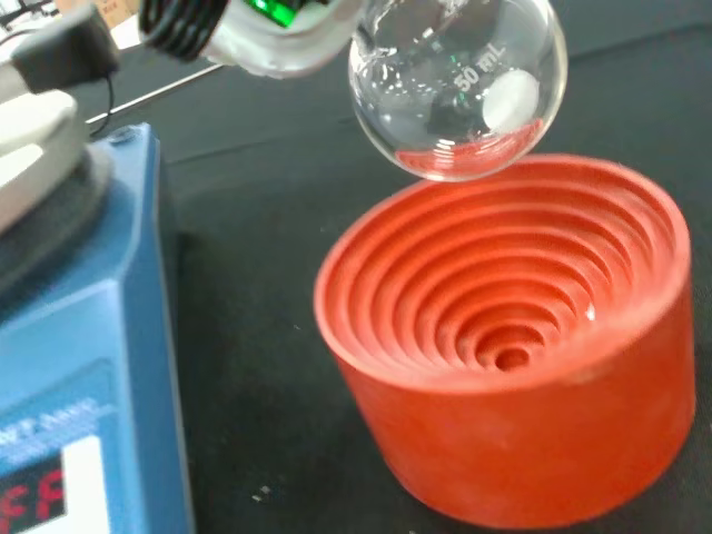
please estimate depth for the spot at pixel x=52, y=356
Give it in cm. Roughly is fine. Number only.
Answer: 18
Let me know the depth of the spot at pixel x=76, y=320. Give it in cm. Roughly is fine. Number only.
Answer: 19
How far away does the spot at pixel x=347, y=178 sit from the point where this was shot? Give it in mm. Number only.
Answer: 338
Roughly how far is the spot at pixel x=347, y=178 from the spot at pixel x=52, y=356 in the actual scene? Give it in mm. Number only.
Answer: 186
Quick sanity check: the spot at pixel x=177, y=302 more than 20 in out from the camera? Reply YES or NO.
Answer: NO
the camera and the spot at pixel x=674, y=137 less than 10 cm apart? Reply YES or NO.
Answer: NO
